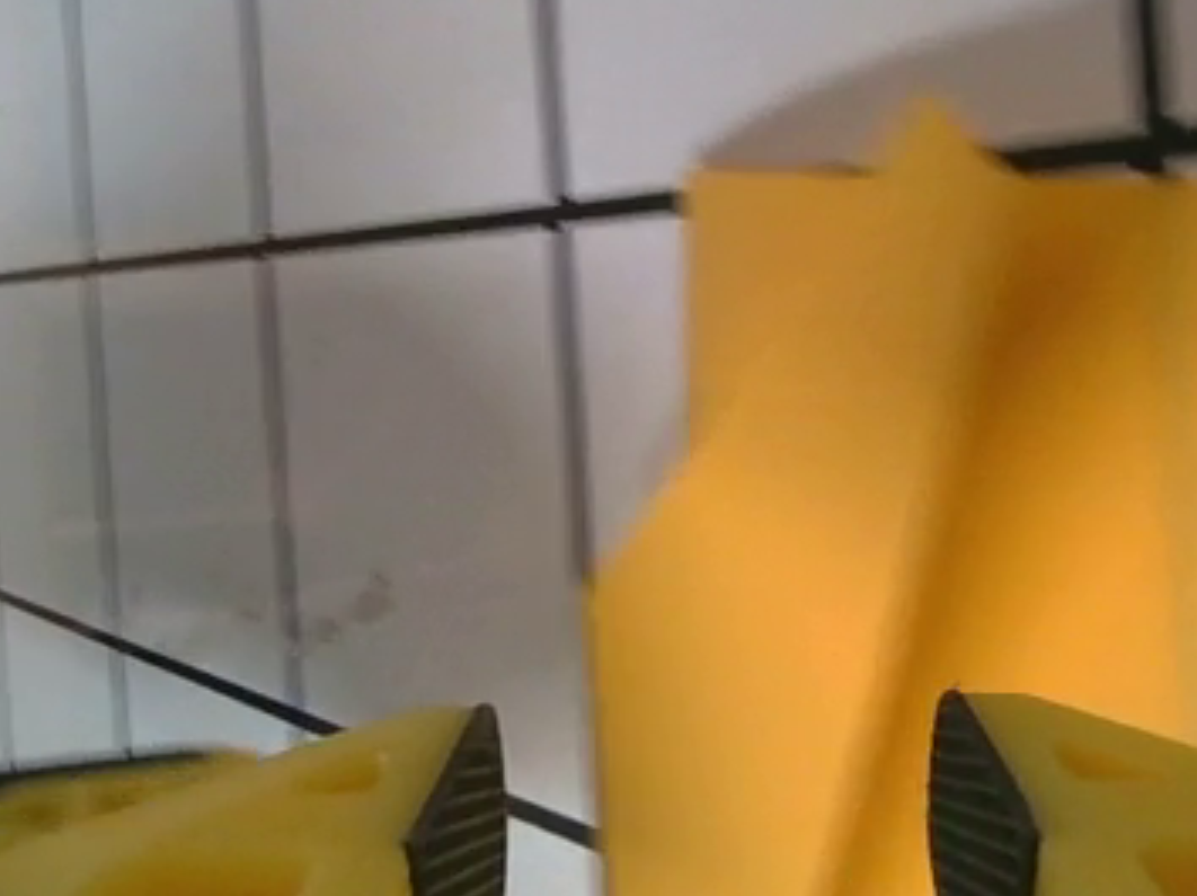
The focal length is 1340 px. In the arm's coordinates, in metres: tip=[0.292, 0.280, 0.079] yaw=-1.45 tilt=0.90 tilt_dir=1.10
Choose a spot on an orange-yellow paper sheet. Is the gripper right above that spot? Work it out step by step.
Orange-yellow paper sheet: at (1039, 437)
Going straight down, the gripper lands at: (1186, 589)
Offset right in the picture ≈ -0.017 m
Offset up in the picture ≈ 0.015 m
Picture right, in the arm's axes = (cos(yaw), sin(yaw)) = (cos(-1.45), sin(-1.45)) = (0.121, -0.993)
Picture up, in the arm's axes = (-sin(yaw), cos(yaw)) = (0.993, 0.121)
Move = offset right × picture right + offset up × picture up = -0.017 × (0.121, -0.993) + 0.015 × (0.993, 0.121) = (0.013, 0.019) m
New position = tip + move = (0.292, 0.280) + (0.013, 0.019) = (0.305, 0.299) m
Distance to move = √(0.013² + 0.019²) = 0.023 m
Lined up (within 0.02 m)? 0.023 ≥ 0.02, so no
